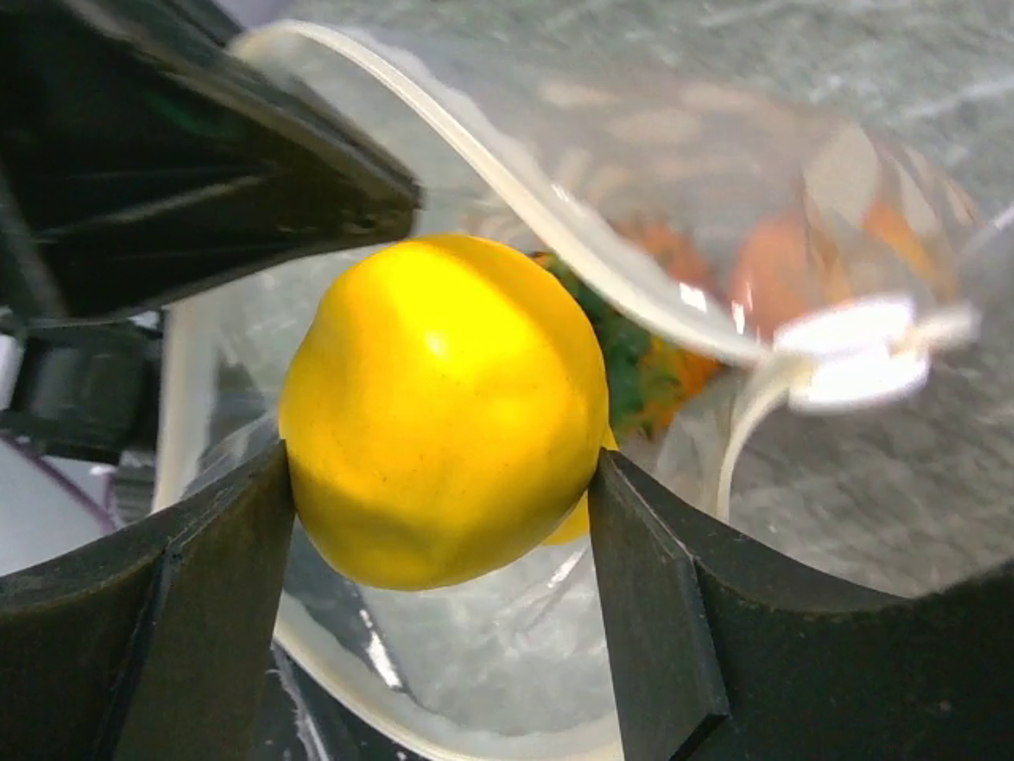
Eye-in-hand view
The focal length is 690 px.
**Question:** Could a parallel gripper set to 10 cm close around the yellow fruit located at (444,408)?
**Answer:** yes

